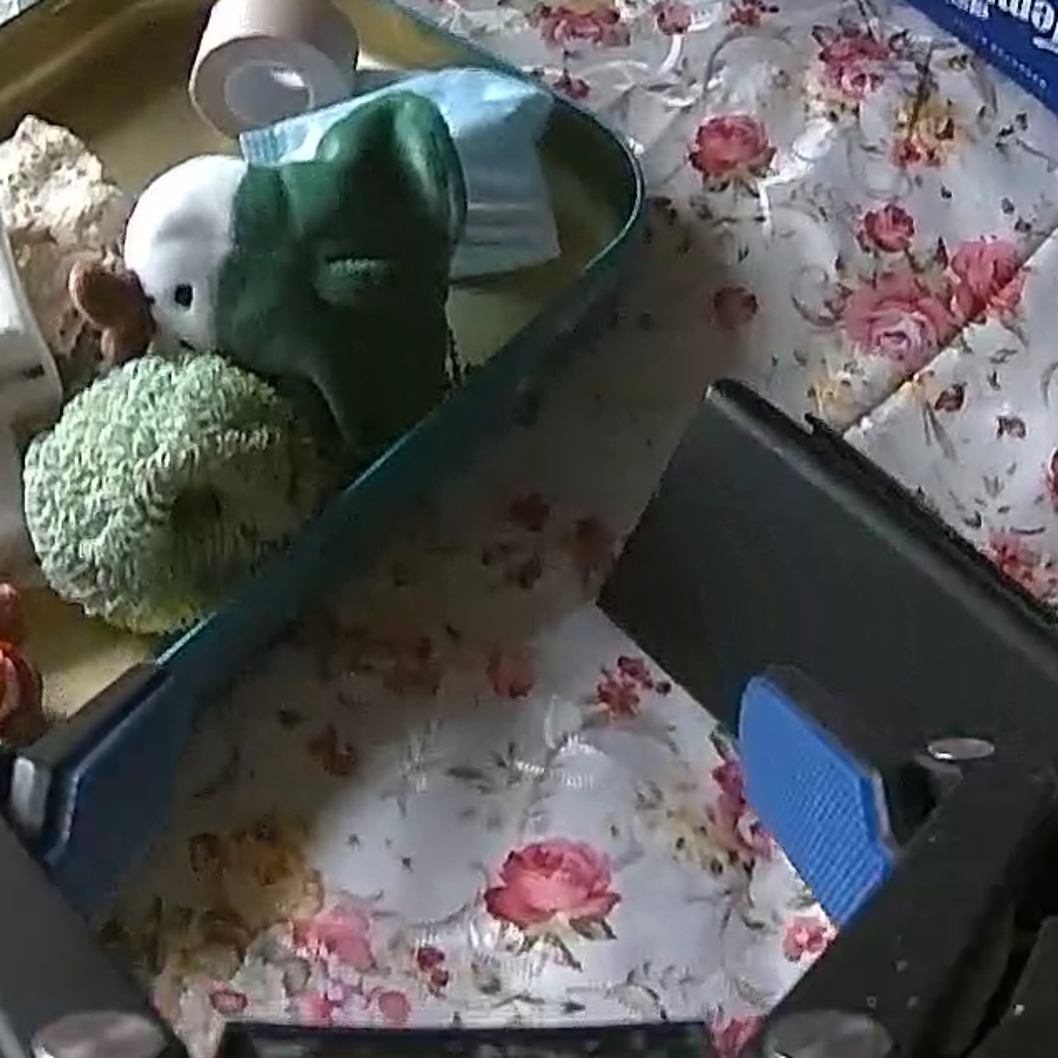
If the robot turned its wrist camera as little as possible so that the tape roll just slipped out of view, would it turn right or left?
A: left B: right
B
If the plush green toy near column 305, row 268 were knocked straight sideways toward the farther of the photo's left and right edges, which edge would it head for, left or right?
A: left B: right
B
